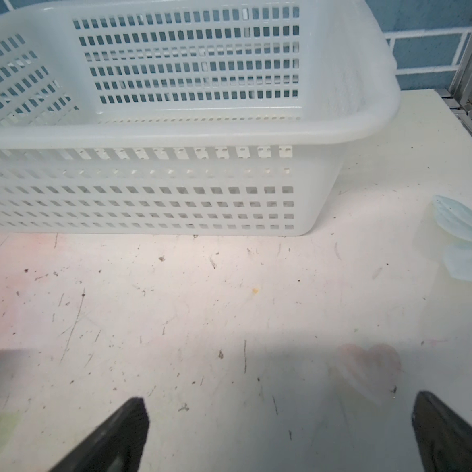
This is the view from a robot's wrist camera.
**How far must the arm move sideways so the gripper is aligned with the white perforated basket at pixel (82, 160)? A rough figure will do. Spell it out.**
eleven centimetres to the left

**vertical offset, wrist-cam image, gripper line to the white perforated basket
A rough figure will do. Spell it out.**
six centimetres up

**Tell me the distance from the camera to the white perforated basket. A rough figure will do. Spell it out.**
sixteen centimetres

